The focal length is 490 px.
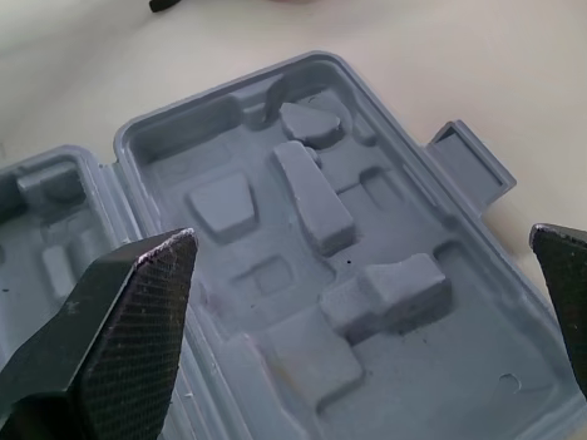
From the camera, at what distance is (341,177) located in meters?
0.224

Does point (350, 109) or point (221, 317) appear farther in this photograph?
point (350, 109)

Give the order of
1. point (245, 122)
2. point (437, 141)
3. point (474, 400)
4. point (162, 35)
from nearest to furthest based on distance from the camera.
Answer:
point (474, 400), point (437, 141), point (245, 122), point (162, 35)

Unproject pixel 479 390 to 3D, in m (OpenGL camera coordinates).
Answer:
(0.068, -0.063, -0.176)

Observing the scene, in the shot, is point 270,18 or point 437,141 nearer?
point 437,141

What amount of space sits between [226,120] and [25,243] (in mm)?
106

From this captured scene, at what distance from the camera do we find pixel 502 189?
0.631 feet

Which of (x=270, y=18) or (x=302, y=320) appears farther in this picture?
(x=270, y=18)

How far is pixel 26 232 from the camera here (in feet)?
0.728

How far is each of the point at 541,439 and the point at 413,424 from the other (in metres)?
0.042

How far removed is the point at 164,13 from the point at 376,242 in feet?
0.668

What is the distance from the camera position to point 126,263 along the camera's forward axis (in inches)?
2.94

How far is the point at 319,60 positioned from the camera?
0.814 feet

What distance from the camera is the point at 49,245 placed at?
0.713 feet

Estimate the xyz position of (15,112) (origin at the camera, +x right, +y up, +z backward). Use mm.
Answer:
(-147, 57, -265)

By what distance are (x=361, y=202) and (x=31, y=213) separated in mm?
148

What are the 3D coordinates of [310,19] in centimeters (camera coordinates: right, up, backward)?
(1.0, 12.2, -29.4)

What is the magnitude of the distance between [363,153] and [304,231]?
0.050 meters

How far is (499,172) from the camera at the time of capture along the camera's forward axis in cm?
19.5

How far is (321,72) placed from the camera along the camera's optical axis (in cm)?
24.9

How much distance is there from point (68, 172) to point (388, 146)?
143mm

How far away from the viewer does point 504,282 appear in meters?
0.188

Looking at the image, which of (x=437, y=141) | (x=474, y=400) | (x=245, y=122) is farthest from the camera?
(x=245, y=122)
